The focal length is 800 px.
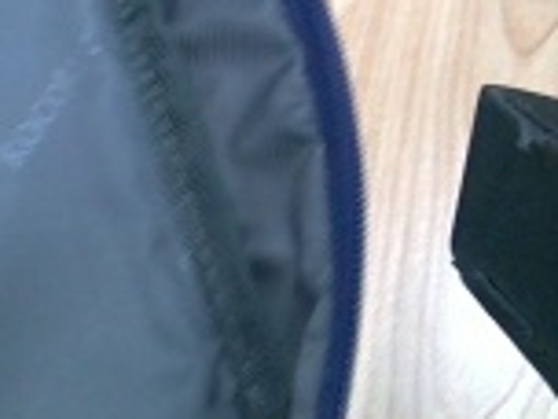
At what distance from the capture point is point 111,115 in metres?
0.17

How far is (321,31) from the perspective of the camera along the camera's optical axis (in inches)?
6.27

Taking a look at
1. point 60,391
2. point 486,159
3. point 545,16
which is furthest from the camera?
point 545,16

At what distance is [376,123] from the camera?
0.20m

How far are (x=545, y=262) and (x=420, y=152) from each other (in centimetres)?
10.8

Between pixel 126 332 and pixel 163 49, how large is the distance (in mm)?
61

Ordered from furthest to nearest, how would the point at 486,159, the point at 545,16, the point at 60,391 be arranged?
1. the point at 545,16
2. the point at 60,391
3. the point at 486,159

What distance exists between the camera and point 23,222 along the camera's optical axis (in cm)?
15.5

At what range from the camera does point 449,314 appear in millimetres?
189

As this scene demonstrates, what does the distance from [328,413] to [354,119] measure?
54 millimetres

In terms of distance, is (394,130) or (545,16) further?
(545,16)

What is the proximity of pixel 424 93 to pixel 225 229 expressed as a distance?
0.241 ft

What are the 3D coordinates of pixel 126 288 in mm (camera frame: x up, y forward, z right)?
(-15, 155, -30)

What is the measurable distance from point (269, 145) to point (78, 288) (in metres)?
0.05

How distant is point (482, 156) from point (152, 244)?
2.97 inches

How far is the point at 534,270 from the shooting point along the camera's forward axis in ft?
0.32

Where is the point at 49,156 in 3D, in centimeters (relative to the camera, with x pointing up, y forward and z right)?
(1.1, 16.0, -4.7)

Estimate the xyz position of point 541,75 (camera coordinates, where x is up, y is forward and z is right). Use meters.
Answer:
(0.035, 0.223, 0.066)

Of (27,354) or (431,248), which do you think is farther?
(431,248)

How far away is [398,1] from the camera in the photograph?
21.7cm

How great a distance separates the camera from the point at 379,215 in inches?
7.59

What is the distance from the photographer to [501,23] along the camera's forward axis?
225mm
